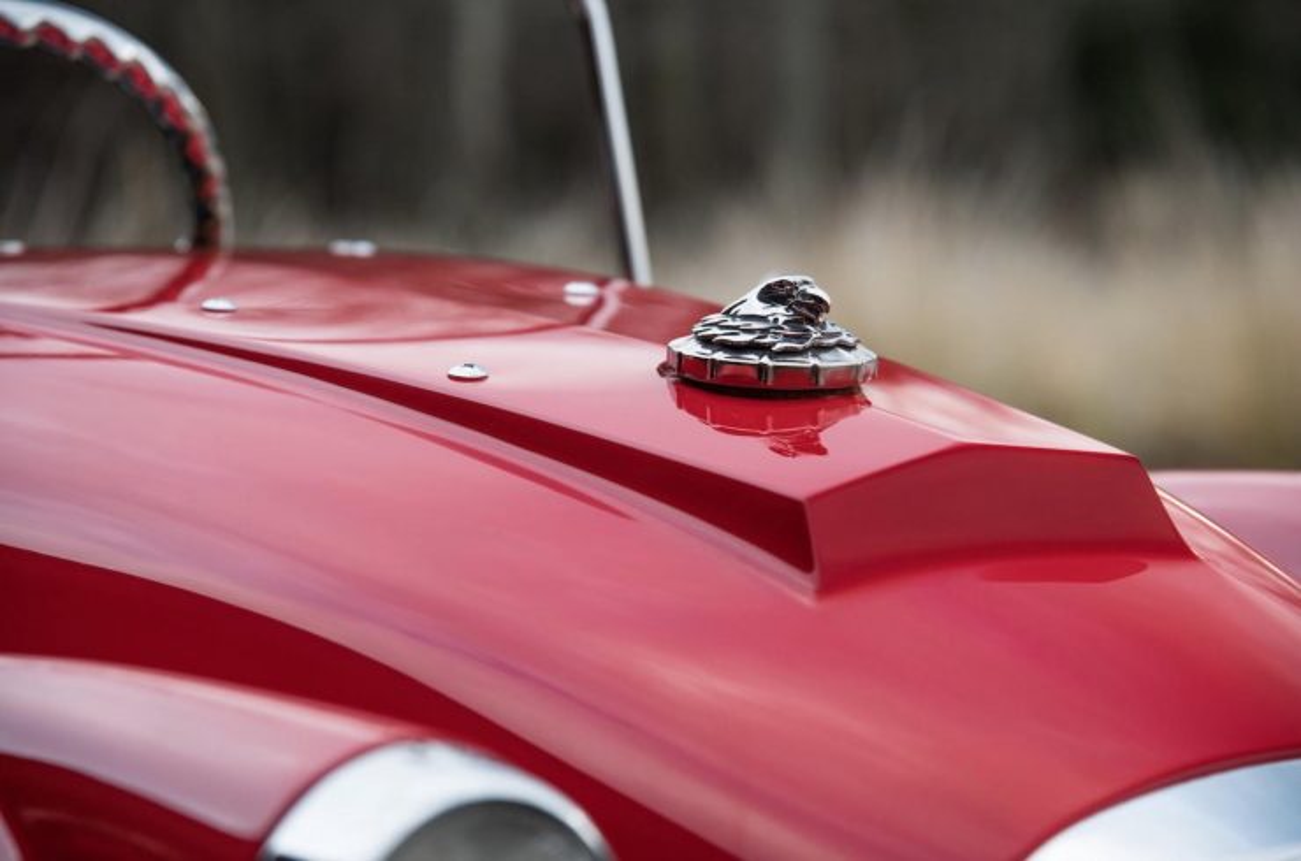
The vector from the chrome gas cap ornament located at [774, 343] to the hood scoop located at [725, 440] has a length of 83 mm.
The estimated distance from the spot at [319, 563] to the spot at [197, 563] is 49 mm.
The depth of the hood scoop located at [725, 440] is 1000 mm.
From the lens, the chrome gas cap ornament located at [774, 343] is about 1067 mm away.
